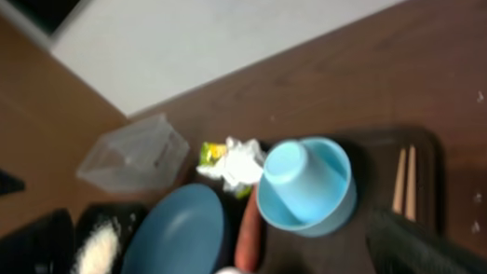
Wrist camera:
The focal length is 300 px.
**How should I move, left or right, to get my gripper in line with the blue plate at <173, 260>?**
left

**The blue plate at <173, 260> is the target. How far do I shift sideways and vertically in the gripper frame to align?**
Move 2.5 in left and 12.6 in down.

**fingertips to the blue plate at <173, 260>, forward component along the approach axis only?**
Estimated 10.3 in.

